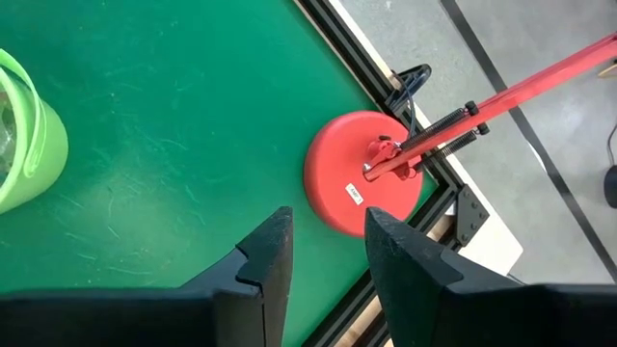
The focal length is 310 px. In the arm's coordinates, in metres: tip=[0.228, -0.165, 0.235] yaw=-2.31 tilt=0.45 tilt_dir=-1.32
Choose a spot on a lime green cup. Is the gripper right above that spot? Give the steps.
Lime green cup: at (41, 141)
Going straight down, the gripper lands at: (257, 191)
Error right in the picture ≈ -0.151 m
Error up in the picture ≈ 0.038 m
Picture right, in the arm's axes = (cos(yaw), sin(yaw)) = (cos(-2.31), sin(-2.31)) = (-0.674, -0.739)
Picture up, in the arm's axes = (-sin(yaw), cos(yaw)) = (0.739, -0.674)
Move = error right × picture right + error up × picture up = -0.151 × (-0.674, -0.739) + 0.038 × (0.739, -0.674) = (0.130, 0.086) m
Goal = tip + move = (0.228, -0.165) + (0.130, 0.086) = (0.358, -0.079) m
Length of the move = √(0.130² + 0.086²) = 0.156 m
Lined up (within 0.02 m)? 0.156 ≥ 0.02, so no
